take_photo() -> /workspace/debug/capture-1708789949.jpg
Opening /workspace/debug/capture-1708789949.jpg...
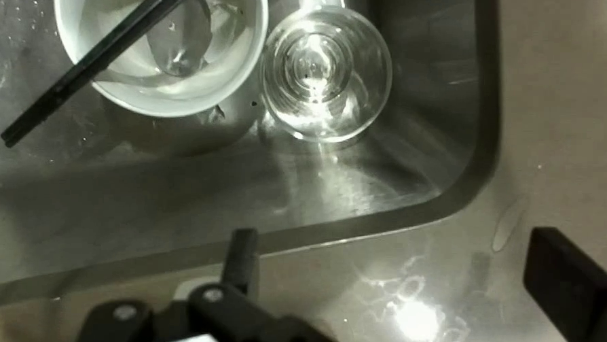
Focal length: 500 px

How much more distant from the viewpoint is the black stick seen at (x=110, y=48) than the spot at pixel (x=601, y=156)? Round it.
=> roughly 7 centimetres
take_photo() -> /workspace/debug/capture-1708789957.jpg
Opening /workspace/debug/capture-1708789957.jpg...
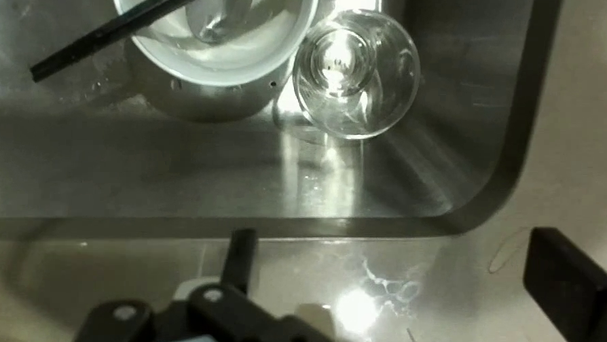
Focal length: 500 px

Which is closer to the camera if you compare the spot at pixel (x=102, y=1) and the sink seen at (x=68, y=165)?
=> the sink seen at (x=68, y=165)
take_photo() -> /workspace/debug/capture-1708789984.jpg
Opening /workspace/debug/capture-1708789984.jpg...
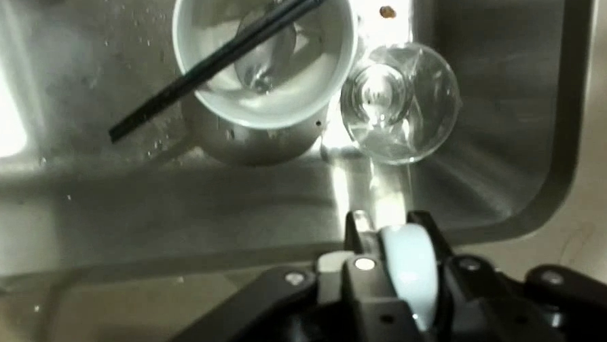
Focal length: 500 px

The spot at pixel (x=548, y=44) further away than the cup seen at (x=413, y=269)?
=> yes
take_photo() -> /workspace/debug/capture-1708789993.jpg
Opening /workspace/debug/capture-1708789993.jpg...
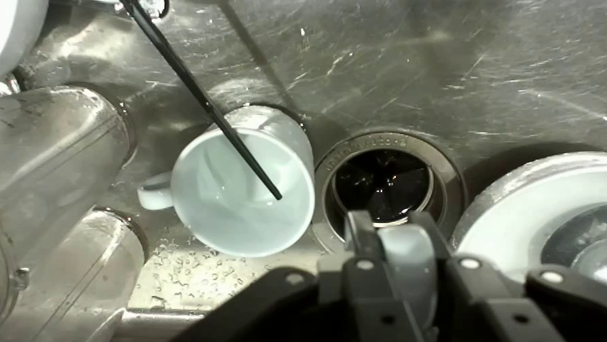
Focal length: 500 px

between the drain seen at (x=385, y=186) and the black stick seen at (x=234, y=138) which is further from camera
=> the drain
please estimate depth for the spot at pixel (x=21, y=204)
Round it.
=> roughly 23 centimetres
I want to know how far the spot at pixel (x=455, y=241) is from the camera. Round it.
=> roughly 32 centimetres
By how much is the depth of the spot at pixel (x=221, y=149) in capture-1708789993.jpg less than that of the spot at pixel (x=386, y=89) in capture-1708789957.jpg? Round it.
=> 5 centimetres
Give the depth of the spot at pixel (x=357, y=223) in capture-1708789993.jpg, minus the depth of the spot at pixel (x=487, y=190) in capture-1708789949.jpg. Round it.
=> -4 centimetres
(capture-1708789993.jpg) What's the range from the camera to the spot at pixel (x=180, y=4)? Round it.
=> roughly 32 centimetres
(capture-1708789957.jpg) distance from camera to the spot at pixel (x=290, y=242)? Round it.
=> roughly 21 centimetres
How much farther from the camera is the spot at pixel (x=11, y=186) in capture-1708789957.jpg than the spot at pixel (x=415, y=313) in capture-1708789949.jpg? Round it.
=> 5 centimetres
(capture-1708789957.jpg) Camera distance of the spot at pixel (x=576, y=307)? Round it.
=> roughly 13 centimetres
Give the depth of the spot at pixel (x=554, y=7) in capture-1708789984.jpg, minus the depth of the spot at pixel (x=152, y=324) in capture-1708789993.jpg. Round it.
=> -20 centimetres
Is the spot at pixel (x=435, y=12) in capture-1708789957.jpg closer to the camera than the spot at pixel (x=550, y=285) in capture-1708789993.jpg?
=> no
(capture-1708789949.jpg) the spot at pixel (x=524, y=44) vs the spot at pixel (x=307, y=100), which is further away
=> the spot at pixel (x=307, y=100)
